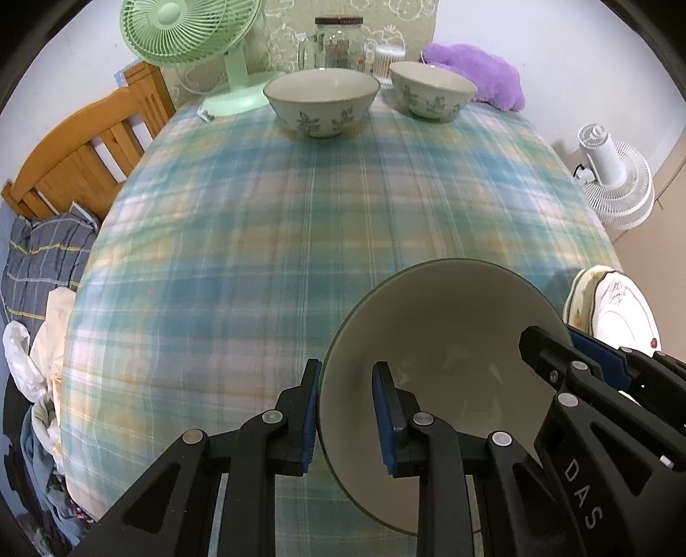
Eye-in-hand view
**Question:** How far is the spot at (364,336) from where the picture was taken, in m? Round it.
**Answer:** 0.11 m

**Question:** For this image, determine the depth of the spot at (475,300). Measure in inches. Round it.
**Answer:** 5 in

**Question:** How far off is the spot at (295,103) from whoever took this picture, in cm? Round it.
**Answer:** 19 cm

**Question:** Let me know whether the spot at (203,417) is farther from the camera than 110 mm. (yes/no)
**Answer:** Yes

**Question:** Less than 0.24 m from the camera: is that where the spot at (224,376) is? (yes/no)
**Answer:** Yes

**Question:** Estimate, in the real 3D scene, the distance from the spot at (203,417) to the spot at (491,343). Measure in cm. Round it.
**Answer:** 19 cm

